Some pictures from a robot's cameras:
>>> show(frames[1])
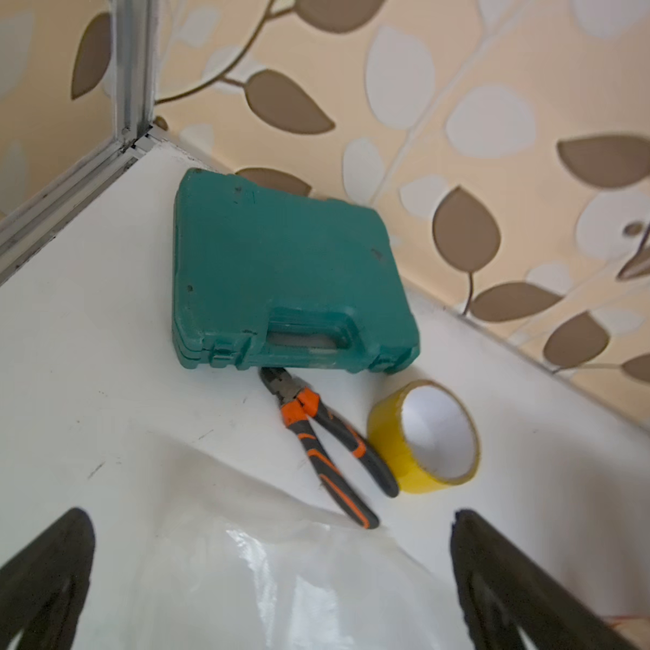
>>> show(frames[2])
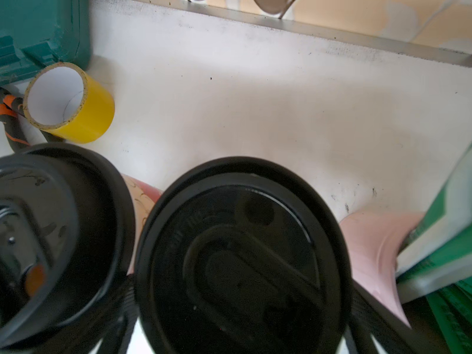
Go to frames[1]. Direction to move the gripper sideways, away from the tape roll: left.
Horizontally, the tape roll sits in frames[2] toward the left.
